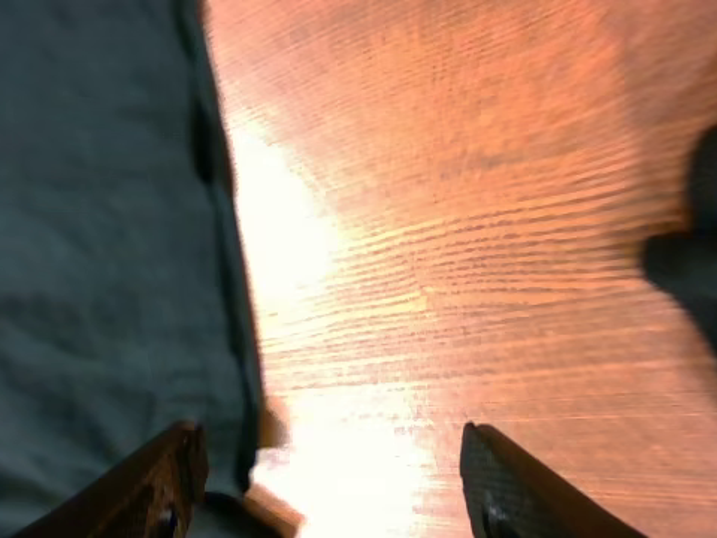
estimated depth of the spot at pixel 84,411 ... 10.1 in
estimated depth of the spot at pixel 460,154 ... 6.4 in
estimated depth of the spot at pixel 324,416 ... 8.4 in
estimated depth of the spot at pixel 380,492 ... 8.4 in
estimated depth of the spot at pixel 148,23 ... 7.5 in
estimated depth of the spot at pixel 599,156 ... 5.8 in
